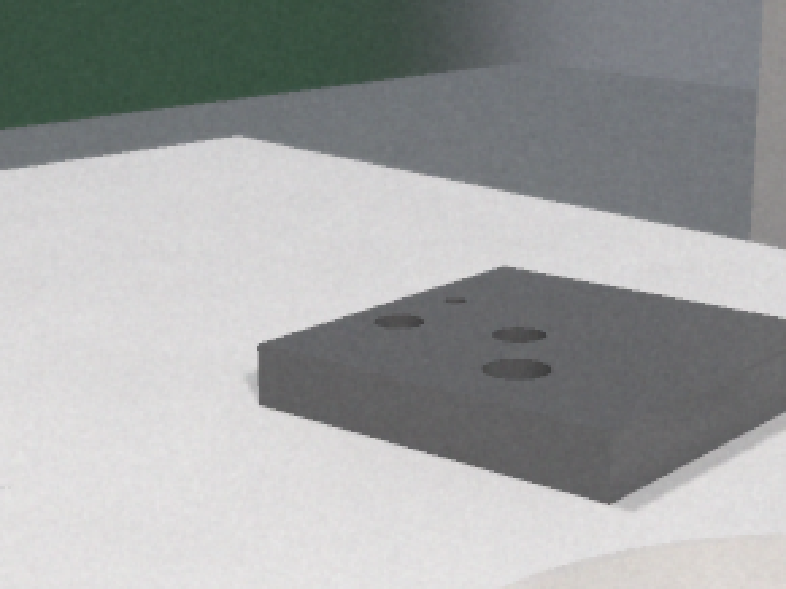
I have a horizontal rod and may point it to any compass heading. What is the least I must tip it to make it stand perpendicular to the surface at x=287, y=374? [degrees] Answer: 0 deg
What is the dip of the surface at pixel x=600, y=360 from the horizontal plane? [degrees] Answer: 0 deg
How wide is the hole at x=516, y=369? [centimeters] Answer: 1.4 cm
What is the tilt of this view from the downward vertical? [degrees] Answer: 75 deg
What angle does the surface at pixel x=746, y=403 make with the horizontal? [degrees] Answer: 90 deg
